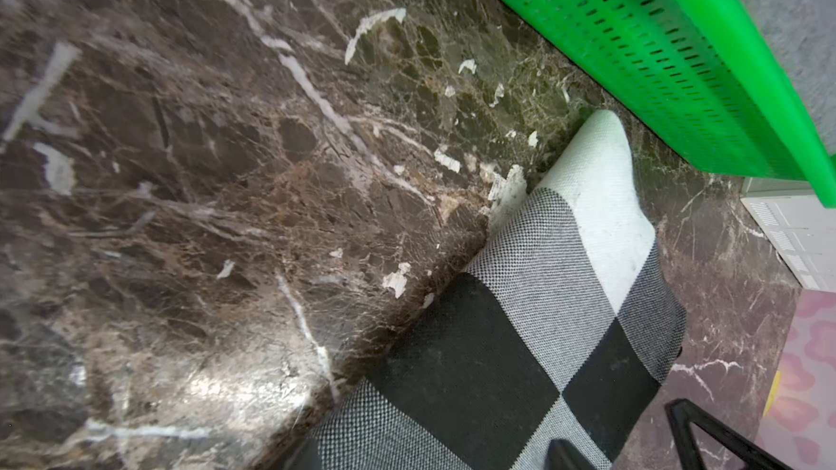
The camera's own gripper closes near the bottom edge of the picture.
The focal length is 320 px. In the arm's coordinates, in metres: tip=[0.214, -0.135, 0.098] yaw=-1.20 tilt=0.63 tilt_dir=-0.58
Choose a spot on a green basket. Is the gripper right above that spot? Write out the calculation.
Green basket: pixel (674, 50)
Spot straight below the gripper: (349, 358)
Error right in the picture ~ 0.151 m
Error up in the picture ~ 0.147 m
Picture right, in the arm's axes = (cos(yaw), sin(yaw)) = (cos(-1.20), sin(-1.20)) = (0.362, -0.932)
Picture up, in the arm's axes = (-sin(yaw), cos(yaw)) = (0.932, 0.362)
Move = error right * picture right + error up * picture up = 0.151 * (0.362, -0.932) + 0.147 * (0.932, 0.362) = (0.192, -0.088) m
Target = tip + move = (0.214, -0.135) + (0.192, -0.088) = (0.406, -0.223) m
Length of the move = sqrt(0.192**2 + (-0.088)**2) = 0.211 m
Lined up (within 0.02 m)? 0.211 >= 0.02, so no
